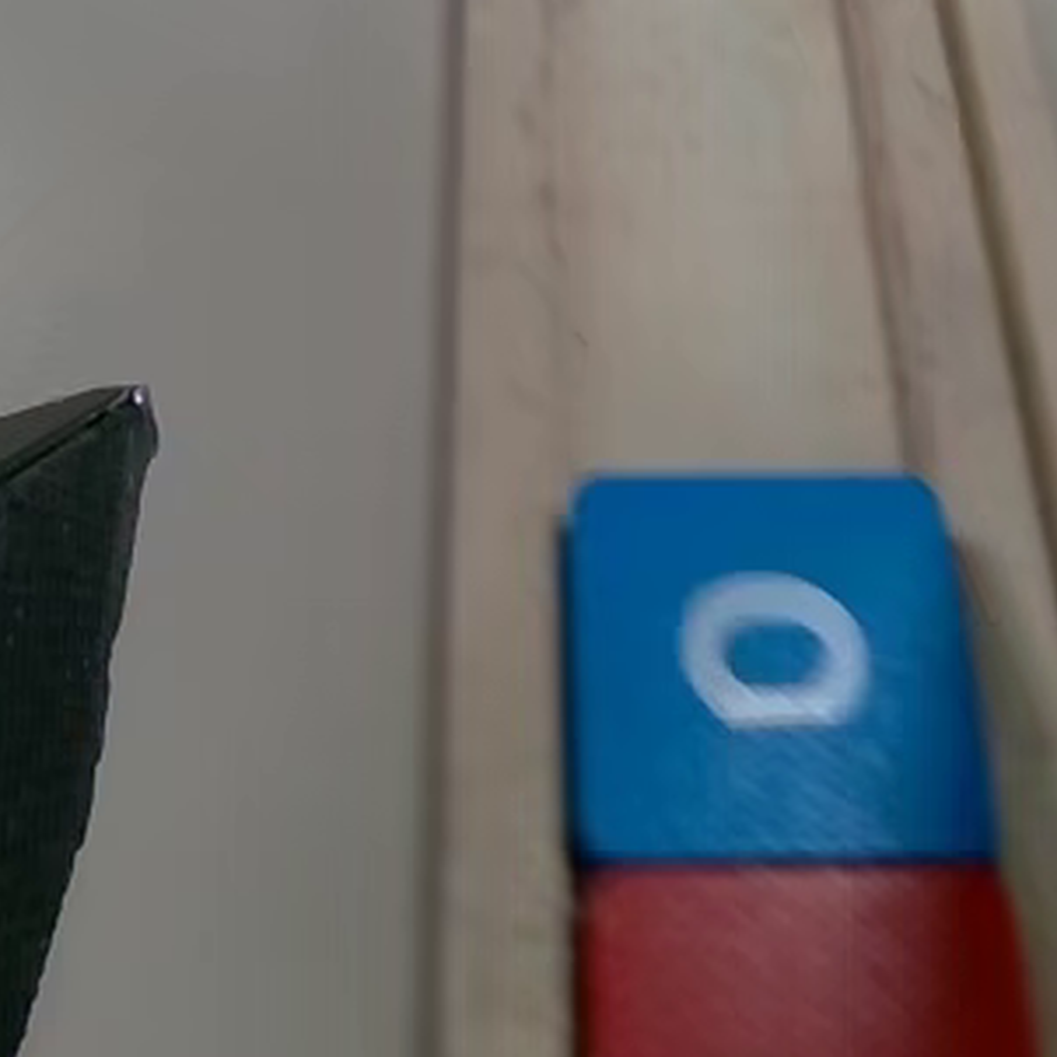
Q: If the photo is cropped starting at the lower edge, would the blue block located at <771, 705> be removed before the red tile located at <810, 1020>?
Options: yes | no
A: no
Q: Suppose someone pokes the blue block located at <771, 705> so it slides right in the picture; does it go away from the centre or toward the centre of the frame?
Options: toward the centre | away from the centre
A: away from the centre
